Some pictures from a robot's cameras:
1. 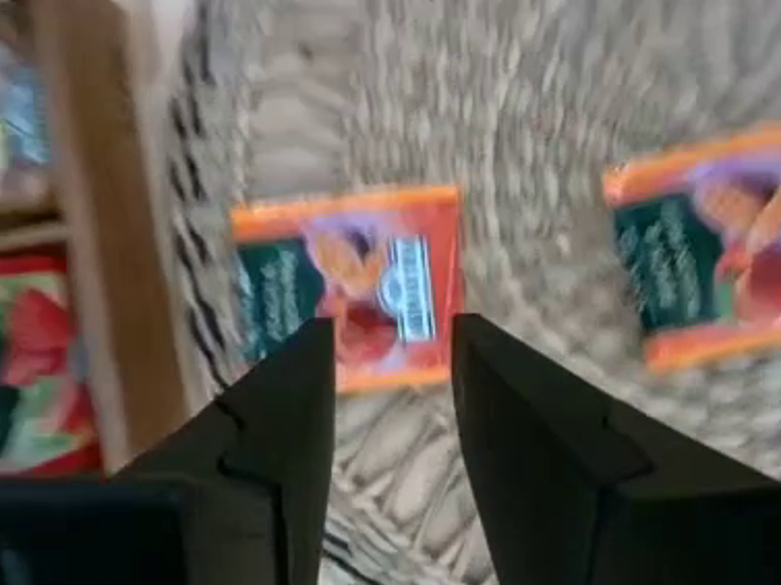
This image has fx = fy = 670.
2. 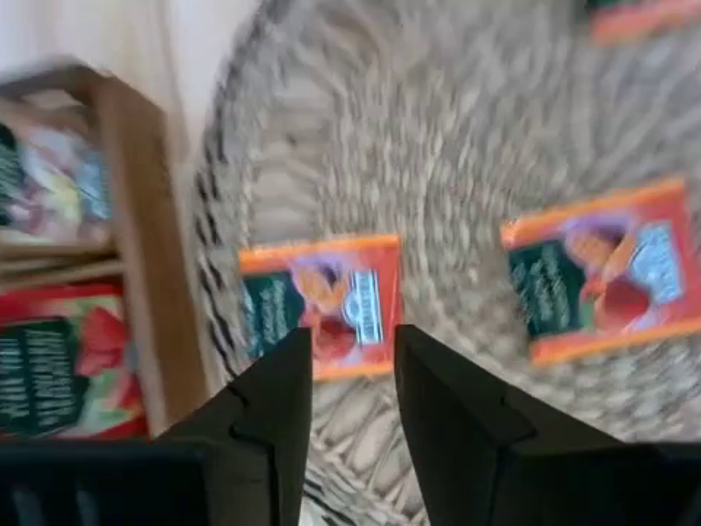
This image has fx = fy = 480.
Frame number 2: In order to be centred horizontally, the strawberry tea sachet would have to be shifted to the left.
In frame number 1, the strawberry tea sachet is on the right.
